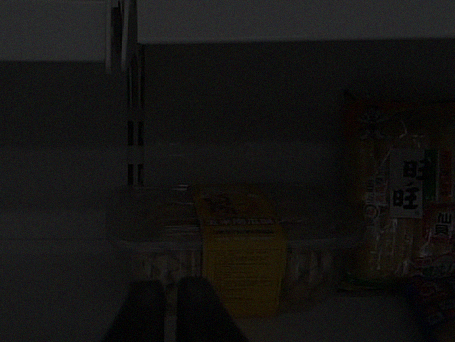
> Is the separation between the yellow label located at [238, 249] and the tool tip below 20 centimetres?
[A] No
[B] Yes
A
